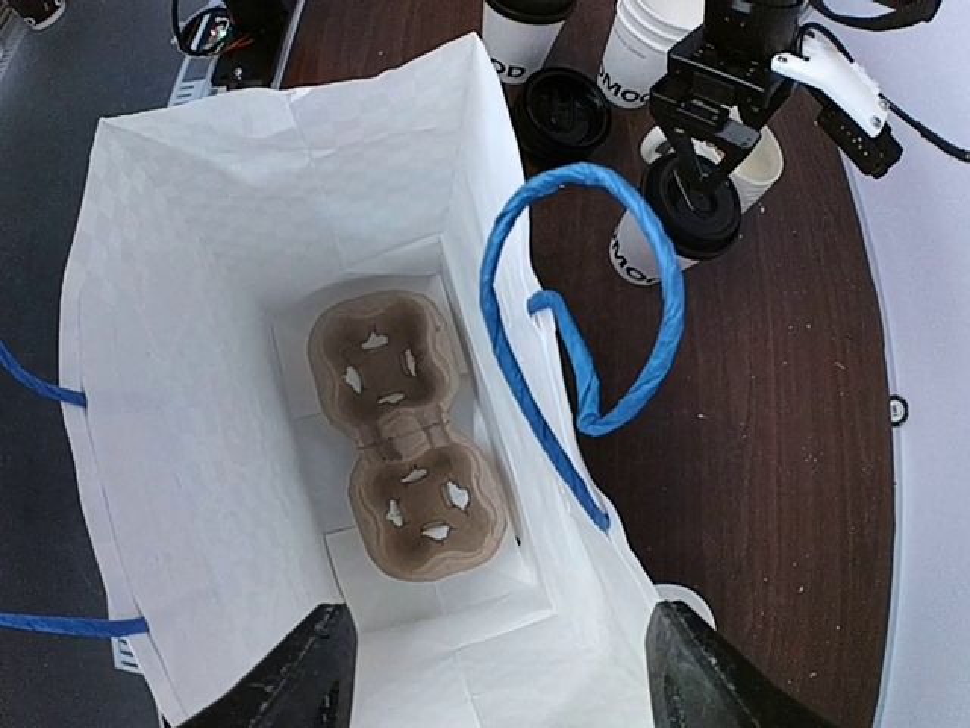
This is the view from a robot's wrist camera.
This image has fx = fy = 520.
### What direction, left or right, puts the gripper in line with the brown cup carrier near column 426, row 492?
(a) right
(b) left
b

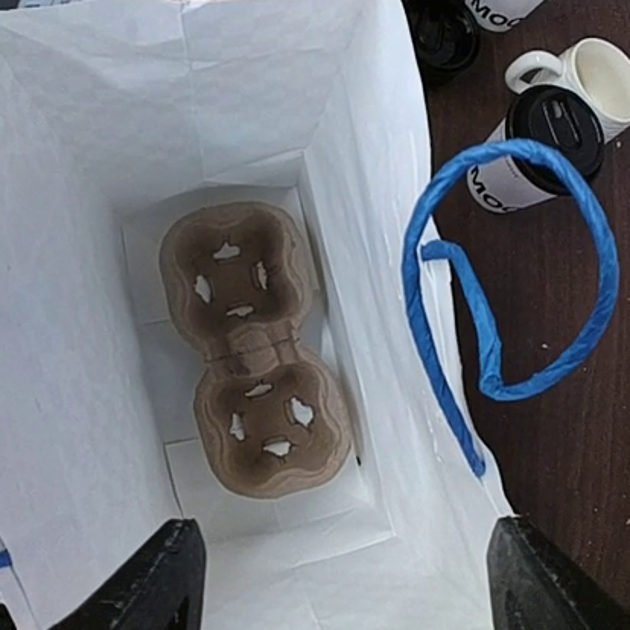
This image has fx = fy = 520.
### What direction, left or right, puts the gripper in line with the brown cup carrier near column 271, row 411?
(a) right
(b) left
b

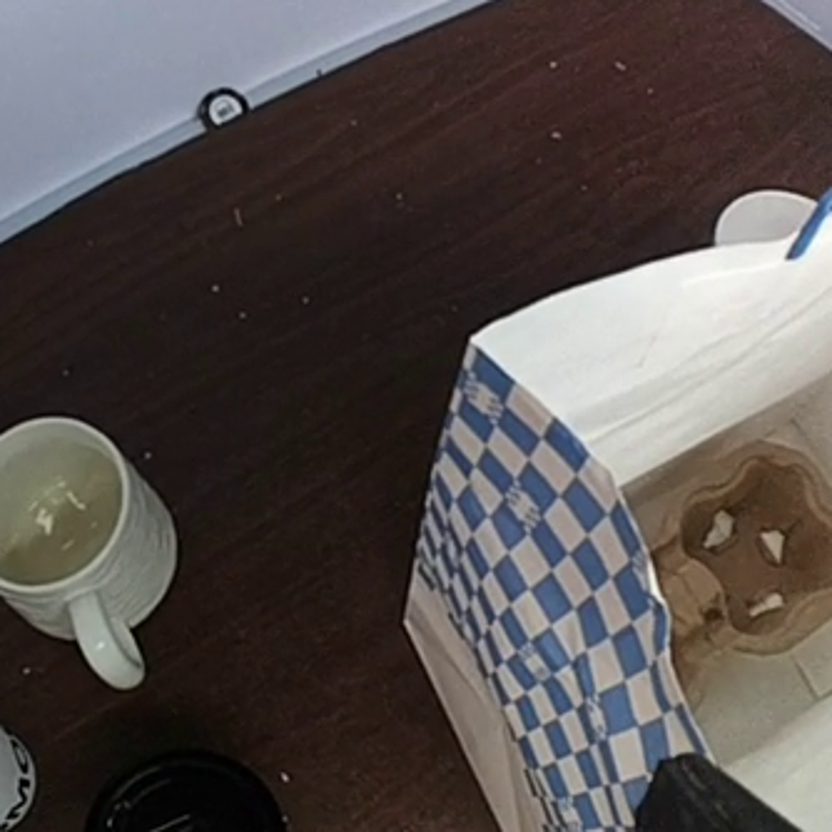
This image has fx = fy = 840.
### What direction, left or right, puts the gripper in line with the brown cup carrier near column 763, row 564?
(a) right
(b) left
a

